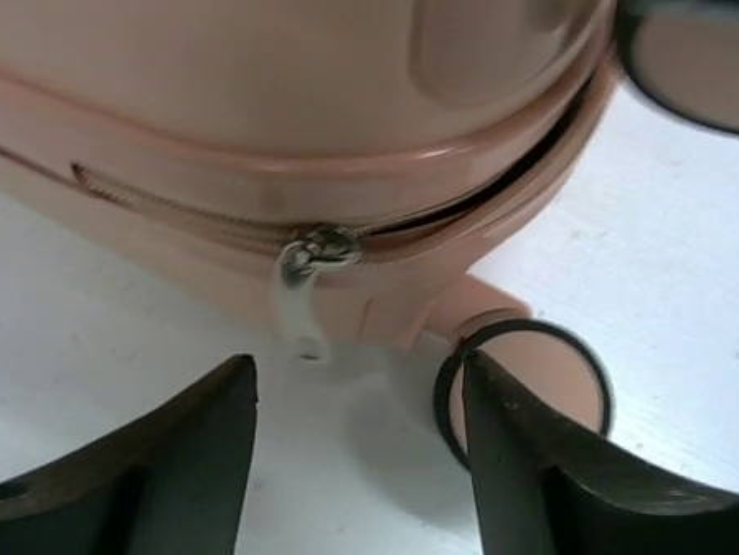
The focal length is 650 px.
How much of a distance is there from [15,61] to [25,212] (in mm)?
163

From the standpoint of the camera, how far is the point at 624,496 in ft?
0.22

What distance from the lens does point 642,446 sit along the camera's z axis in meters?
0.25

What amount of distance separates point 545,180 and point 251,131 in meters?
0.08

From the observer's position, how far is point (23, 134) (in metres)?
0.14

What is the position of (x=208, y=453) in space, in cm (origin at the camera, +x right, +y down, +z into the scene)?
(-2.7, 2.9, 10.9)

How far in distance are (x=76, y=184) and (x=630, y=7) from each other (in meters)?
0.12

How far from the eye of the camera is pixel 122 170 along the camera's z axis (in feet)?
0.43

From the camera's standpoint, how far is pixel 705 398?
26.1cm

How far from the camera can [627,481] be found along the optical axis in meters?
0.07

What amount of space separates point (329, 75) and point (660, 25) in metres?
0.05

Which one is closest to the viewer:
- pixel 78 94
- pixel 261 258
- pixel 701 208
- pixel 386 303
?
pixel 78 94

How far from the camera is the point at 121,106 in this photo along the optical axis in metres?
0.12

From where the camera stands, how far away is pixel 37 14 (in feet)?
0.37

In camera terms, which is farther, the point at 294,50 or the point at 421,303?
the point at 421,303

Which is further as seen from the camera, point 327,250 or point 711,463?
point 711,463

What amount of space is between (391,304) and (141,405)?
0.361 feet

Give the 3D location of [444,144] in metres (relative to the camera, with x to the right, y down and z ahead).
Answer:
(0.014, -0.025, 0.124)

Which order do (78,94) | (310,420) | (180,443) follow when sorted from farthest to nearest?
(310,420)
(78,94)
(180,443)

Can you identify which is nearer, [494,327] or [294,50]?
[294,50]

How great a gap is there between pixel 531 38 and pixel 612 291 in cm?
18.8

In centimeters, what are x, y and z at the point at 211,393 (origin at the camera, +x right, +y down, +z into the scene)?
(-2.8, 2.0, 11.5)

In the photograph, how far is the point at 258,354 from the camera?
0.25m
